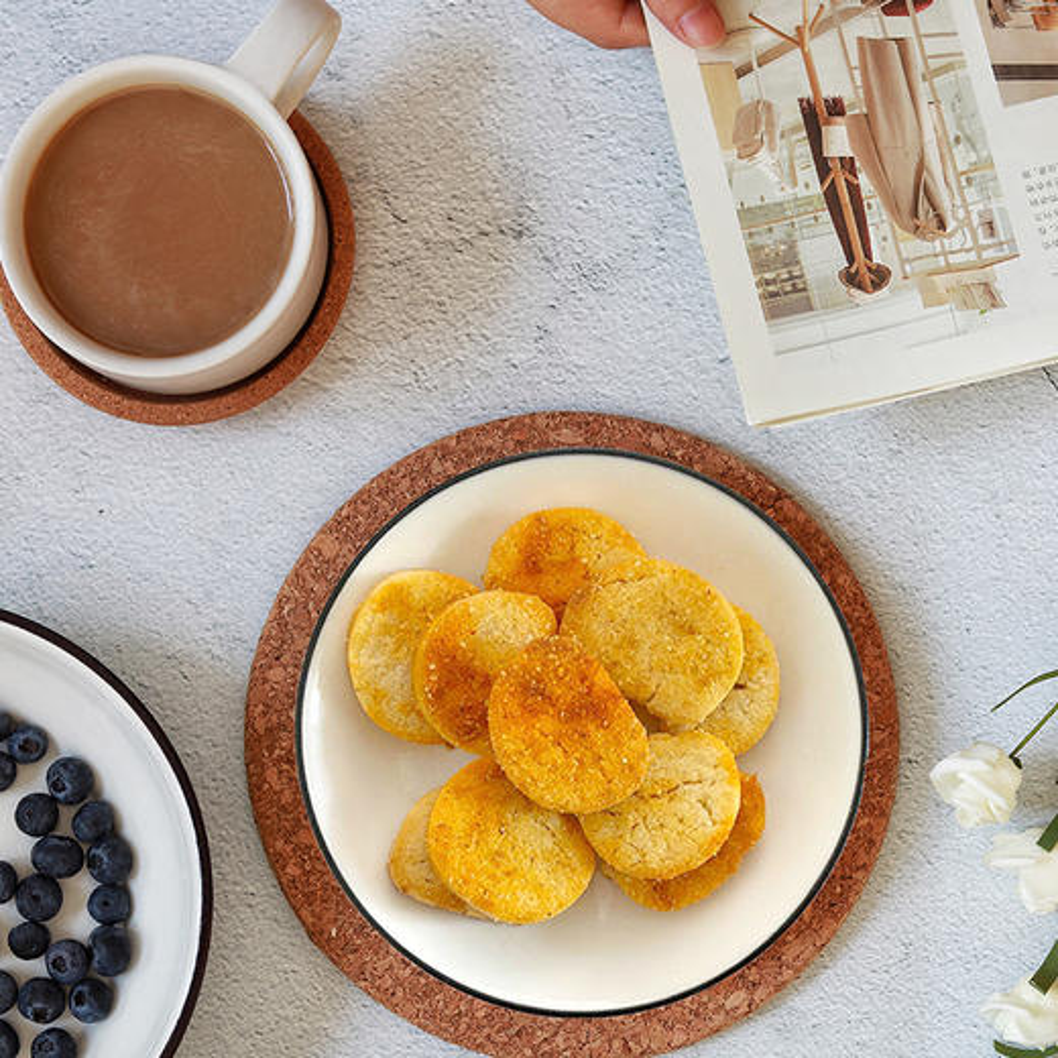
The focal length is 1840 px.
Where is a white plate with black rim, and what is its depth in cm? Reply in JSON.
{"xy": [603, 918], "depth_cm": 52.6}
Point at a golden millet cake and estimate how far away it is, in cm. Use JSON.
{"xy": [660, 637], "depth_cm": 50.2}
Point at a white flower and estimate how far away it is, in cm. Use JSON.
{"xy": [977, 784], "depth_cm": 51.1}
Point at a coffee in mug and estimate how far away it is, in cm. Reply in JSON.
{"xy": [157, 220], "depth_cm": 50.2}
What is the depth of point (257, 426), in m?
0.542
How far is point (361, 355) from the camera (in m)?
0.544
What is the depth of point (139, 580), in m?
0.543
